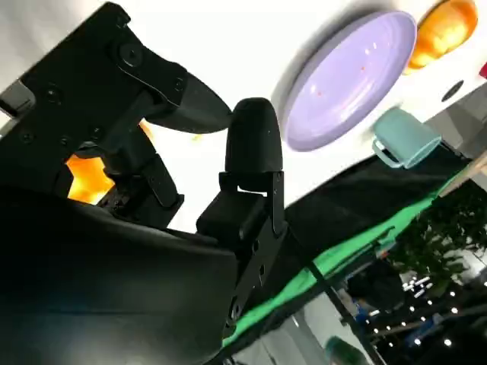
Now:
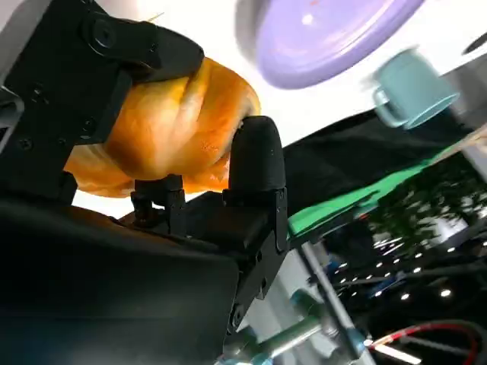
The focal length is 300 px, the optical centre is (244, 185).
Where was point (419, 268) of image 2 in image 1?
[456, 309]
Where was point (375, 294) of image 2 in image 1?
[415, 342]
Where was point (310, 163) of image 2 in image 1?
[325, 207]
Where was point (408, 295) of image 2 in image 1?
[450, 340]
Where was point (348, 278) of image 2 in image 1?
[382, 327]
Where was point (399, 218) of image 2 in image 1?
[421, 254]
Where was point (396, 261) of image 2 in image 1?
[429, 302]
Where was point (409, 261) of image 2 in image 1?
[443, 302]
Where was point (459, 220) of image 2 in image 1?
[484, 251]
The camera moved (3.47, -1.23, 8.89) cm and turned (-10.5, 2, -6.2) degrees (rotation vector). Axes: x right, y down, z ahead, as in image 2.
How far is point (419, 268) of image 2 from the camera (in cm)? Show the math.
Same point in image 1: (456, 309)
Lens distortion: small
With the camera's turn undone = (456, 309) rotated by (10.5, -2, 6.2) degrees = (418, 266)
Disparity in y = 266 - 268 = -2 px, too small to triangulate
Depth by eye: about 404.9 cm
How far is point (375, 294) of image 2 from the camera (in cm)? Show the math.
Same point in image 1: (415, 342)
Lens distortion: small
With the camera's turn undone = (415, 342) rotated by (10.5, -2, 6.2) degrees = (376, 290)
Disparity in y = 290 - 294 = -4 px, too small to triangulate
Depth by eye: about 414.8 cm
